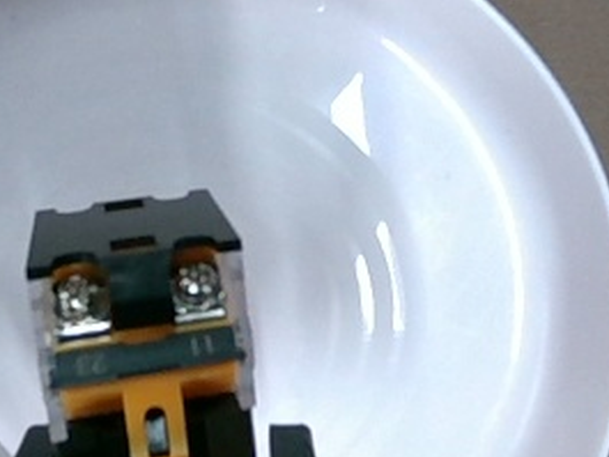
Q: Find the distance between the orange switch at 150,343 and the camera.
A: 11.9 centimetres
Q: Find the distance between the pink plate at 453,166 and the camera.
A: 18.5 centimetres
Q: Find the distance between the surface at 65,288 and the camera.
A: 11.9 centimetres
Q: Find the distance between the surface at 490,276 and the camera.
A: 19.3 centimetres
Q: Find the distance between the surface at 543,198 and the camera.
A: 18.4 centimetres
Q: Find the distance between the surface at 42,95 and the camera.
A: 17.7 centimetres
